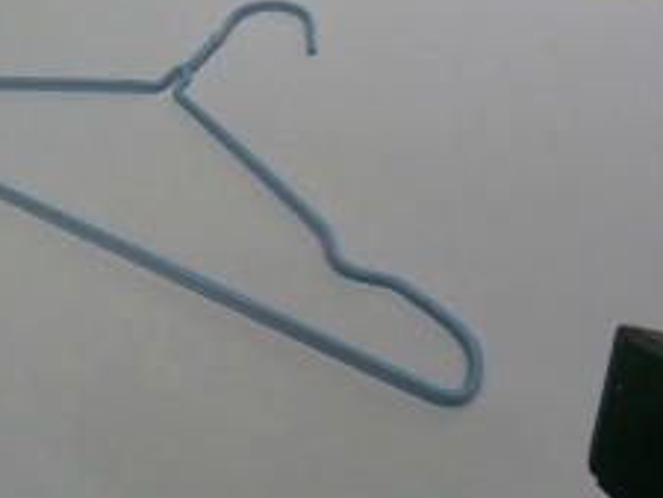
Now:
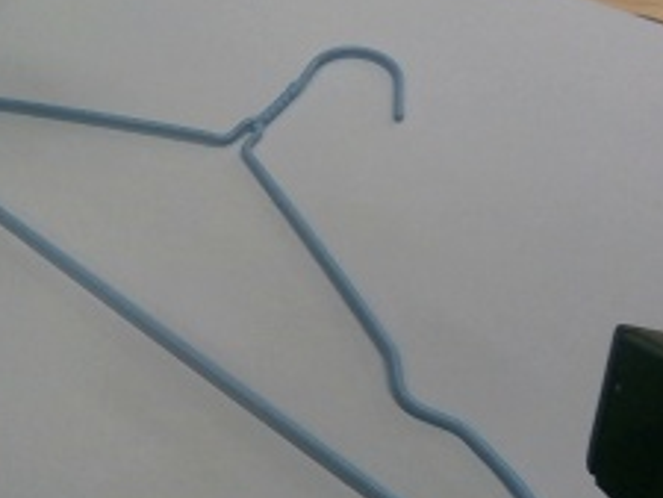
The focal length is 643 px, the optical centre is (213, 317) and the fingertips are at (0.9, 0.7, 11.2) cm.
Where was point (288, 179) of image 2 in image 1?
[219, 111]
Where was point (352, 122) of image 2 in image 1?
[271, 60]
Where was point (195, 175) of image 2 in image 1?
[135, 118]
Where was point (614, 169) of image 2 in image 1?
[507, 70]
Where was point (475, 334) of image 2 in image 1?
[399, 209]
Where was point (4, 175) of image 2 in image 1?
out of view
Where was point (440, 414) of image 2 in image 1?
[375, 272]
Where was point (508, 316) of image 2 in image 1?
[427, 192]
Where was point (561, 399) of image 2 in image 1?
[481, 249]
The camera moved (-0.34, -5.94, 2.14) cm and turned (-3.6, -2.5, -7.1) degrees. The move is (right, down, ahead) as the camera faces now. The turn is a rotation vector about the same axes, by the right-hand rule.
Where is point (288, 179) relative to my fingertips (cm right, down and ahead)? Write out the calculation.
Match in image 1: (219, 111)
Lens distortion: small
With the camera's turn undone = (219, 111) rotated by (3.6, 2.5, 7.1) degrees = (276, 69)
Disparity in y = 69 - 179 = -110 px
Pixels from centre = 69 - 317 = -248 px
Depth = (focal length * move down - pixels from centre * move ahead) / disparity = (643 * (-5.94) - (-248) * 2.14) / (-110) = (-3819.42 - (-530.72)) / (-110) = -3288.7 / (-110) = 29.9 cm
Right of the camera = (x - centre x) * depth / focal length = (288 - 213) * 29.9 / 643 = 3.5 cm
Down from the camera = (y - centre y) * depth / focal length = (179 - 317) * 29.9 / 643 = -6.4 cm
From the fingertips = (right, down, depth) - fingertips = (3.5, -6.4, 29.9) - (0.9, 0.7, 11.2) = (2.6, -7.1, 18.7) cm
Between the fingers? no
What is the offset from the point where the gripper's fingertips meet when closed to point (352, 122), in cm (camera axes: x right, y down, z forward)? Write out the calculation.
Match in image 1: (271, 60)
Lens distortion: small
With the camera's turn undone = (271, 60) rotated by (3.6, 2.5, 7.1) degrees = (336, 22)
Disparity in y = 22 - 122 = -100 px
Pixels from centre = 22 - 317 = -295 px
Depth = (focal length * move down - pixels from centre * move ahead) / disparity = (643 * (-5.94) - (-295) * 2.14) / (-100) = (-3819.42 - (-631.3)) / (-100) = -3188.12 / (-100) = 31.9 cm
Right of the camera = (x - centre x) * depth / focal length = (352 - 213) * 31.9 / 643 = 6.9 cm
Down from the camera = (y - centre y) * depth / focal length = (122 - 317) * 31.9 / 643 = -9.7 cm
From the fingertips = (right, down, depth) - fingertips = (6.9, -9.7, 31.9) - (0.9, 0.7, 11.2) = (6.0, -10.4, 20.7) cm
Between the fingers? no
